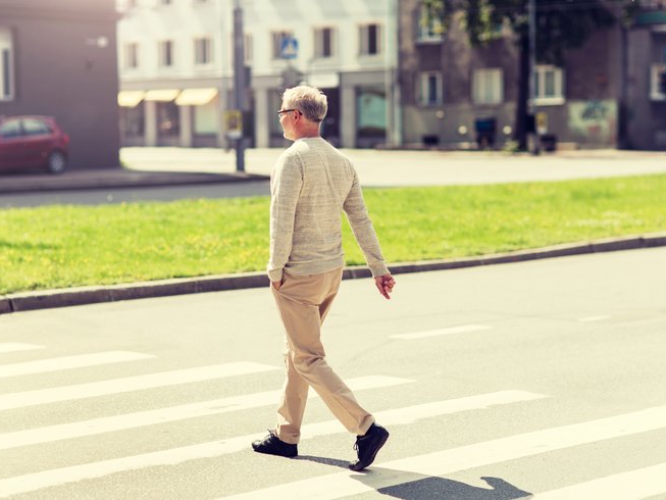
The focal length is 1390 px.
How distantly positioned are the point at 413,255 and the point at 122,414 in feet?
27.7

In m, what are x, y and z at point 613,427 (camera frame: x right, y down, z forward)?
(1.47, 0.93, 7.33)

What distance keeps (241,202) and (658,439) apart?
15.9 m

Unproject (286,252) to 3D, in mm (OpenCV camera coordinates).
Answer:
(-217, 12, 6443)

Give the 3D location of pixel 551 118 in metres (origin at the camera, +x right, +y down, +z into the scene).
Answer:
(9.18, -5.51, 58.80)

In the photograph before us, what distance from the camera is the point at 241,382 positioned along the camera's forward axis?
8674 mm

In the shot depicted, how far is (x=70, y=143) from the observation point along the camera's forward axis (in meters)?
38.4

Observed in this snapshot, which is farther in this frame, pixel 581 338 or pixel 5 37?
pixel 5 37

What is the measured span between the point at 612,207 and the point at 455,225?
4604 mm

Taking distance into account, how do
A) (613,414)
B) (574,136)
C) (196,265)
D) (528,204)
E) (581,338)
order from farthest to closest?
(574,136) → (528,204) → (196,265) → (581,338) → (613,414)

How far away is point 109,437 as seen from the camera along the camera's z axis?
7.18 m

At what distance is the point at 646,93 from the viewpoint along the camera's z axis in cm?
5784

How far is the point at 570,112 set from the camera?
2287 inches

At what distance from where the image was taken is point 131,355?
9719 millimetres

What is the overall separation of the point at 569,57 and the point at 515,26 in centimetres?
397

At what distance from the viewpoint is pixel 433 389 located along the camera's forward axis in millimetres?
8406

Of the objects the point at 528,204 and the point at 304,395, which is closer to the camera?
the point at 304,395

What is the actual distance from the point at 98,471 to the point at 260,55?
2454 inches

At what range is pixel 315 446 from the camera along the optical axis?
23.0 ft

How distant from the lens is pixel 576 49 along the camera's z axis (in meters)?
57.4

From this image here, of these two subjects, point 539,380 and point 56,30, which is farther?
point 56,30

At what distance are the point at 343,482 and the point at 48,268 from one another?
8126 millimetres

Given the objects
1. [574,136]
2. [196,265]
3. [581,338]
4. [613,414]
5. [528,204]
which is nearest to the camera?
[613,414]
